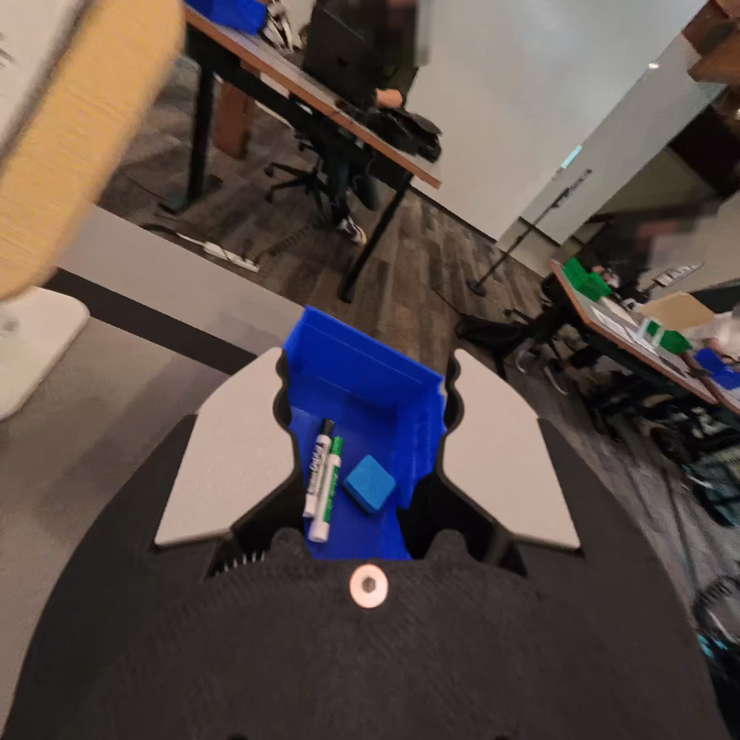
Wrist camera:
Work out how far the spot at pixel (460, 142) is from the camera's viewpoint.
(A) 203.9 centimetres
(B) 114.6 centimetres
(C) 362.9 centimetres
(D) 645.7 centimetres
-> C
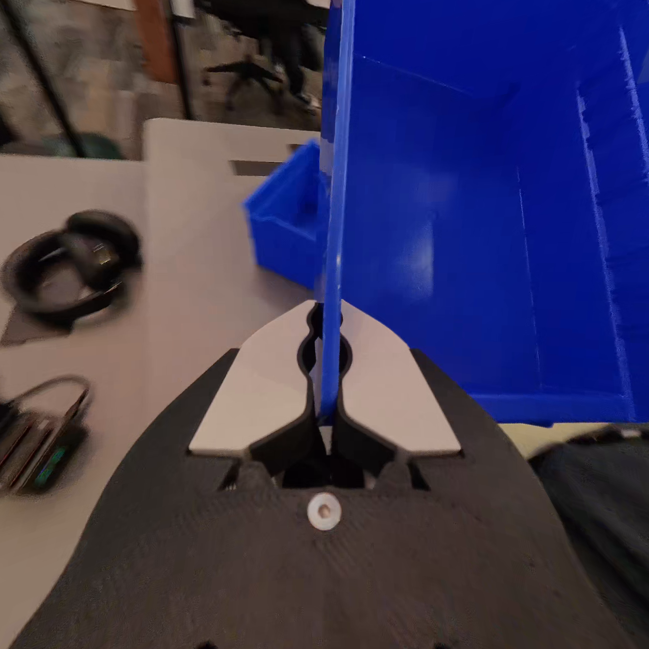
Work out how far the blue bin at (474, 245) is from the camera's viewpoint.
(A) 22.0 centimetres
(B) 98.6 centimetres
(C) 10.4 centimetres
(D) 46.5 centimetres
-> A
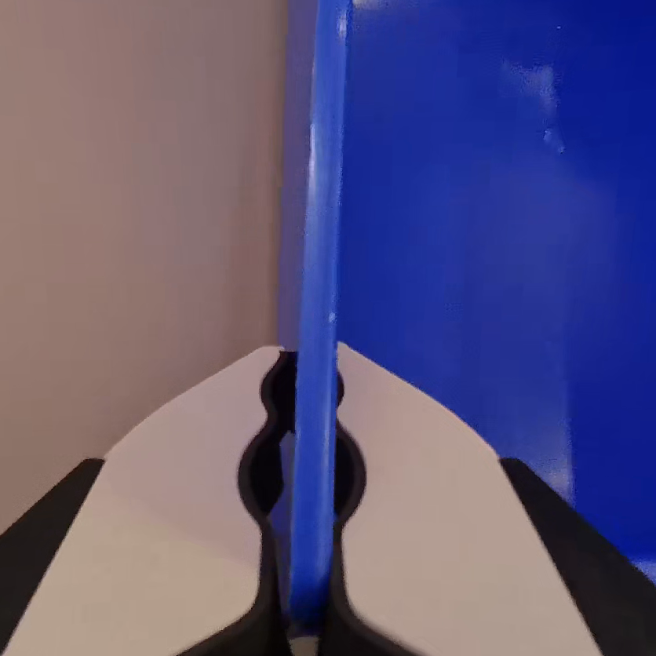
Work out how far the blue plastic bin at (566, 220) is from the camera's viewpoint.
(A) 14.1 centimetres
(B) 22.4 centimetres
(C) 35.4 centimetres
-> B
